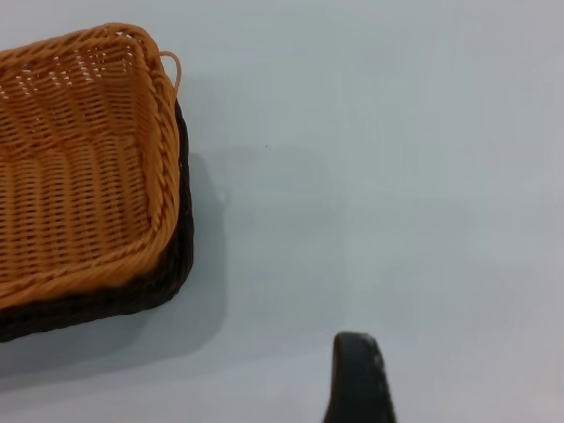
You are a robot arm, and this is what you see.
Roughly how far is the black basket located at (75, 307) from the brown basket located at (31, 173) in the actual scene?
(A) 0.292 metres
(B) 0.155 metres
B
Guess how far the black basket located at (75, 307) is from the lens.
(A) 0.453 metres
(B) 0.742 metres
(C) 0.168 metres
(D) 0.276 metres
A
nearer the camera? the spot at (521, 60) or the spot at (441, 410)
(A) the spot at (441, 410)
(B) the spot at (521, 60)
A
Range to the spot at (66, 13)?
(A) 0.160 metres
(B) 0.327 metres
(C) 0.670 metres
C
Quick check: how far is the spot at (29, 395) from the spot at (56, 341)?
(A) 0.043 metres
(B) 0.129 metres
(C) 0.075 metres
A
From this vantage point, how far off is the brown basket located at (31, 173)?
(A) 0.375 metres
(B) 1.190 metres
(C) 0.809 metres
(D) 0.551 metres
D
